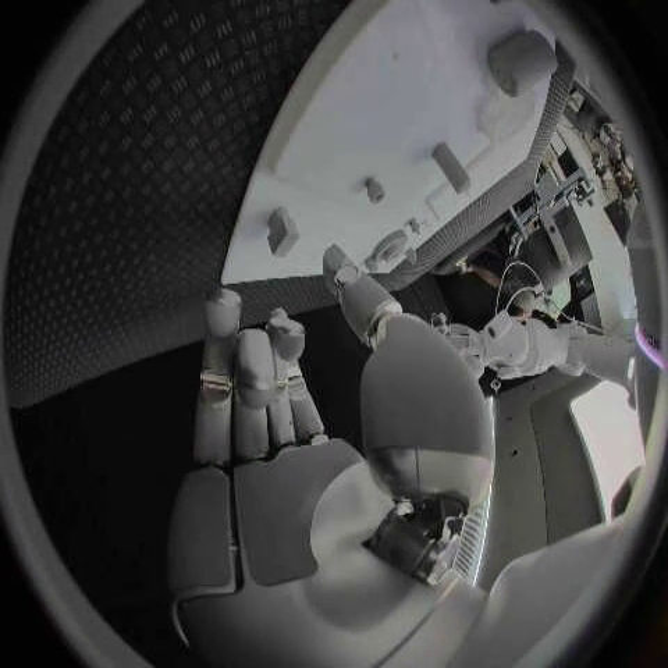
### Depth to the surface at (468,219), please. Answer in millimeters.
364 mm

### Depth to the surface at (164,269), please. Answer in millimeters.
108 mm

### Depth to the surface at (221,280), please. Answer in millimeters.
160 mm

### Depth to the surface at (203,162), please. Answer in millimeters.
71 mm

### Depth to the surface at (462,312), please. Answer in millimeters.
2428 mm

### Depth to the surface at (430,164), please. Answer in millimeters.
130 mm

